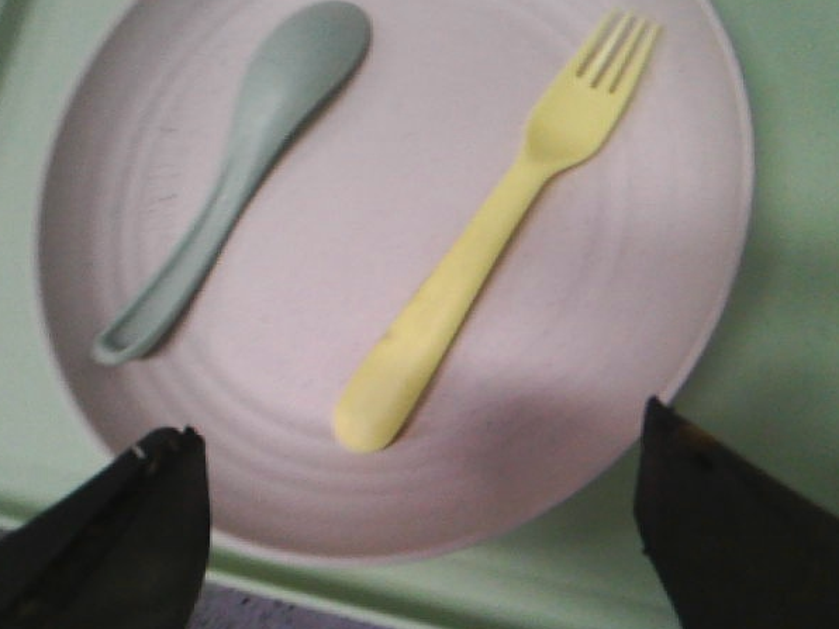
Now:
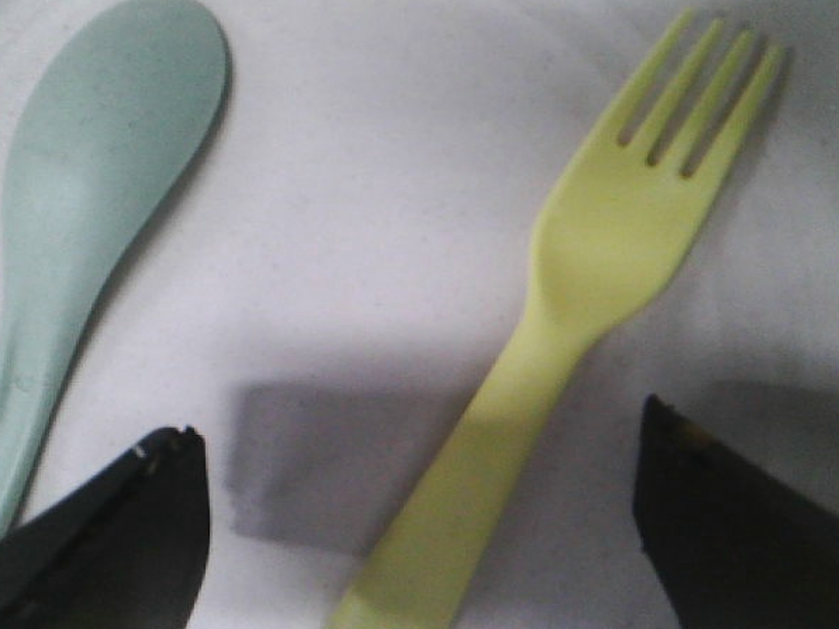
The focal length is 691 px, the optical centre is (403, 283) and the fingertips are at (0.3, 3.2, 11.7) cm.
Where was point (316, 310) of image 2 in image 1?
[399, 163]
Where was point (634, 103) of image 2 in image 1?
[584, 55]
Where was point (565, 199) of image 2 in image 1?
[543, 98]
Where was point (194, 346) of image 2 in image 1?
[327, 183]
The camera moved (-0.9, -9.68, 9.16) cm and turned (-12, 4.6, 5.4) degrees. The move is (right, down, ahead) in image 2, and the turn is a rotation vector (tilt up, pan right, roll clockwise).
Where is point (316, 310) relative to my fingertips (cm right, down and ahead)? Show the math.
Same point in image 1: (399, 163)
Lens distortion: small
With the camera's turn undone = (399, 163) rotated by (12, -4.6, -5.4) degrees = (322, 9)
Shift in y = 9 - 310 = -301 px
Pixels from centre = 9 - 283 = -274 px
Depth = (focal length · move down - pixels from centre · move ahead) / shift = (691 · (-9.68) - (-274) · 9.16) / (-301) = (-6688.88 - (-2509.84)) / (-301) = -4179.04 / (-301) = 13.9 cm
Right of the camera = (x - centre x) · depth / focal length = (316 - 403) · 13.9 / 691 = -1.8 cm
Down from the camera = (y - centre y) · depth / focal length = (310 - 283) · 13.9 / 691 = 0.5 cm
From the fingertips = (right, down, depth) - fingertips = (-1.8, 0.5, 13.9) - (0.3, 3.2, 11.7) = (-2.1, -2.7, 2.2) cm
Is that point where the fingertips would close? no
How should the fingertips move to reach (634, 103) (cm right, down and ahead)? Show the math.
Same point in image 1: (584, 55)
Lens distortion: small
With the camera's turn undone = (584, 55) rotated by (12, -4.6, -5.4) degrees = (510, -130)
Shift in y = -130 - 103 = -233 px
Pixels from centre = -130 - 283 = -413 px
Depth = (focal length · move down - pixels from centre · move ahead) / shift = (691 · (-9.68) - (-413) · 9.16) / (-233) = (-6688.88 - (-3783.08)) / (-233) = -2905.8 / (-233) = 12.5 cm
Right of the camera = (x - centre x) · depth / focal length = (634 - 403) · 12.5 / 691 = 4.2 cm
Down from the camera = (y - centre y) · depth / focal length = (103 - 283) · 12.5 / 691 = -3.3 cm
From the fingertips = (right, down, depth) - fingertips = (4.2, -3.3, 12.5) - (0.3, 3.2, 11.7) = (3.9, -6.5, 0.8) cm
Is that point where the fingertips would close? no
